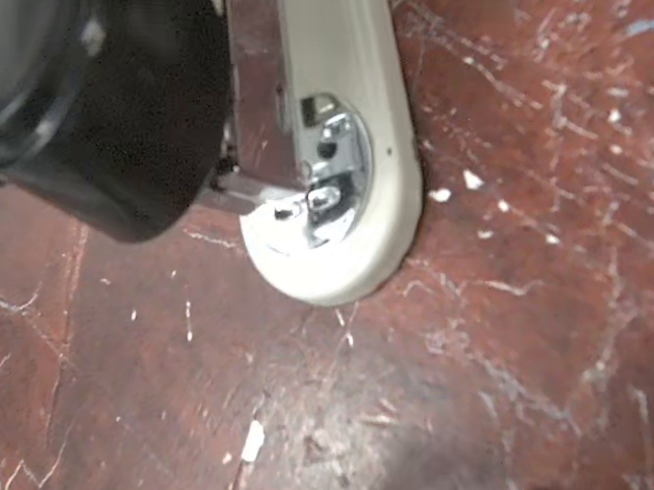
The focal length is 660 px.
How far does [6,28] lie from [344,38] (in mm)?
62

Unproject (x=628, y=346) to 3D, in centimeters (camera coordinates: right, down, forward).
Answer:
(4.2, 1.3, 9.7)

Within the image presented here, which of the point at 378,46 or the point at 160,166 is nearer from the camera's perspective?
the point at 160,166

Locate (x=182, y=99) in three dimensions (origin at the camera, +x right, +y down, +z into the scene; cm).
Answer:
(-1.8, -1.7, 8.0)

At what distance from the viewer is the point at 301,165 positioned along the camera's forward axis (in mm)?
115

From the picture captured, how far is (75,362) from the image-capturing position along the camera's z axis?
16.8 centimetres

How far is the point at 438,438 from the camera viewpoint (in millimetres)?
112

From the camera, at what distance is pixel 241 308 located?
139 millimetres

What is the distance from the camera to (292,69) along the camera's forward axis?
0.120 m

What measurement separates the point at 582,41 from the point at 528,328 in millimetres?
43

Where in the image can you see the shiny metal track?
[256, 21]

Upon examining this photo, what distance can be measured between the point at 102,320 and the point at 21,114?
0.102 m

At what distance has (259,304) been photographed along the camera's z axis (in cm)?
13.6

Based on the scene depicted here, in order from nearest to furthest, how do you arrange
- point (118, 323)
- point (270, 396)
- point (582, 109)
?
point (582, 109) < point (270, 396) < point (118, 323)

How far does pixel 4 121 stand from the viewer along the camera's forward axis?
69 millimetres

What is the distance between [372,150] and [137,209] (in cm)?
4.5

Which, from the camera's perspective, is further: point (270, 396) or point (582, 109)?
point (270, 396)

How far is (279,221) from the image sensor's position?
120mm
